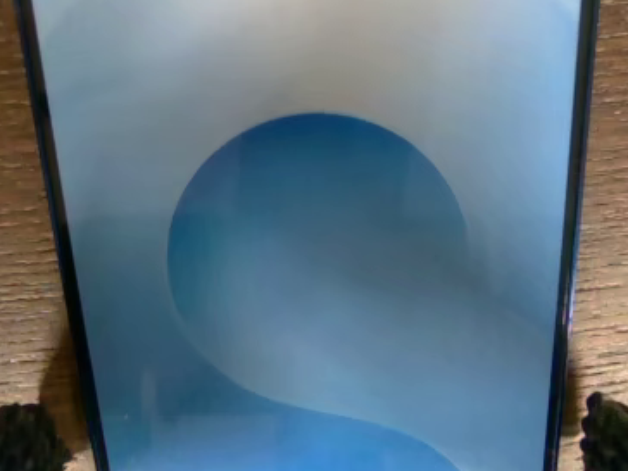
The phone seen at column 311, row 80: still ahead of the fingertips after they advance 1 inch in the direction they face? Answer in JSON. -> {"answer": false}
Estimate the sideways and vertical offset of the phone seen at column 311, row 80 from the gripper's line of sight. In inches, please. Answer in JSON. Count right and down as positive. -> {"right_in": 0.0, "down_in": -2.2}
